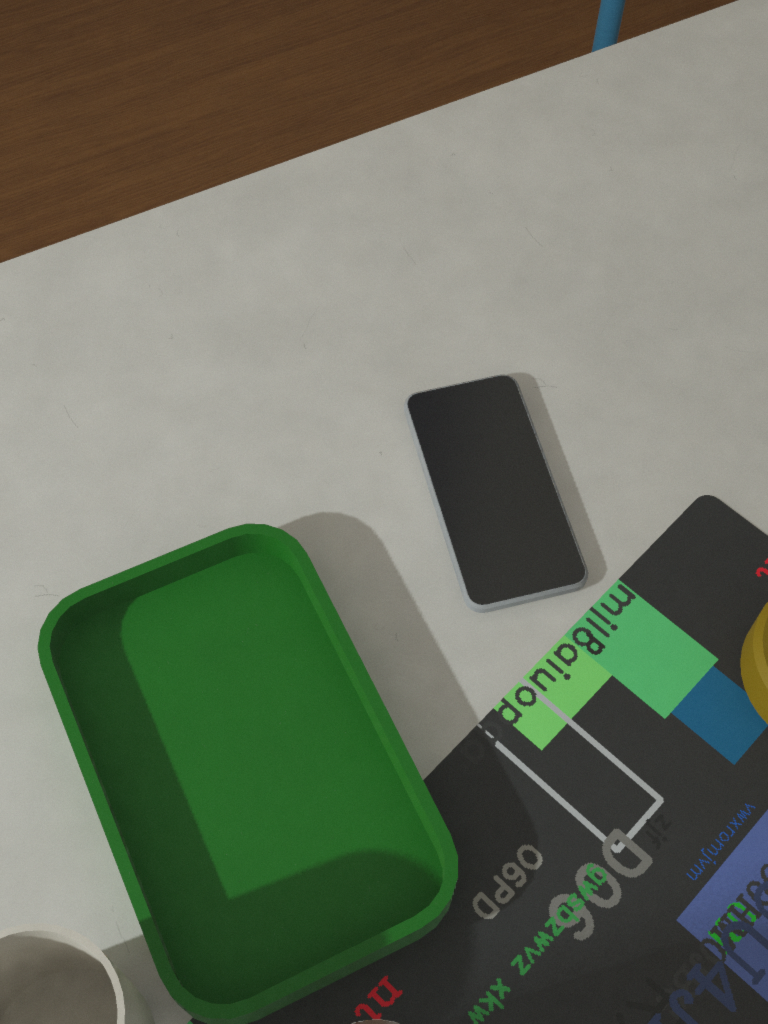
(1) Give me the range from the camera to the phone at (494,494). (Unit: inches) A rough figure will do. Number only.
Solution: 30
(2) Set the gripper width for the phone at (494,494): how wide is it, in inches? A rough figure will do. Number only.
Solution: 3
